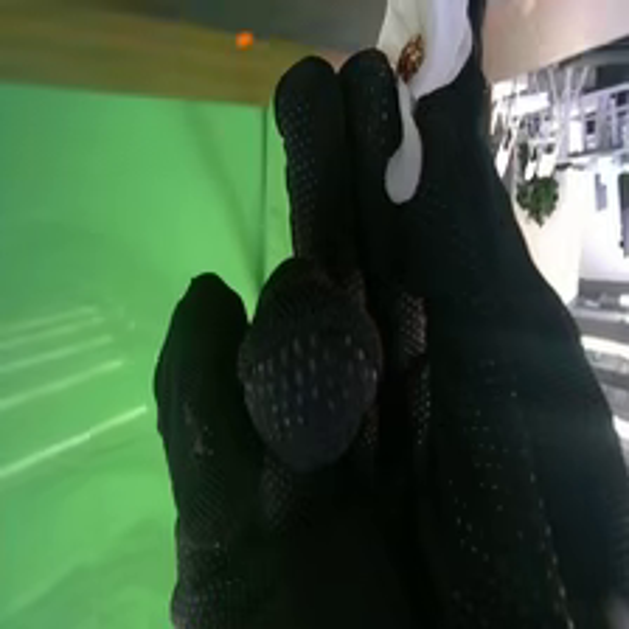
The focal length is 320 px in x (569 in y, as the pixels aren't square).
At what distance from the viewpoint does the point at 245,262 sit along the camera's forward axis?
1120 mm

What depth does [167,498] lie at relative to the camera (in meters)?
0.97

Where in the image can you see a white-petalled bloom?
(405, 158)

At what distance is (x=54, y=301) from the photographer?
0.76 meters

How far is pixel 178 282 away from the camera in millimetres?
964

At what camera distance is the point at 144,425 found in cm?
91.5

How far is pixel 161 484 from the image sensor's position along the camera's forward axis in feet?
3.13

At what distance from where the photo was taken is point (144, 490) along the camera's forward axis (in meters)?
0.92
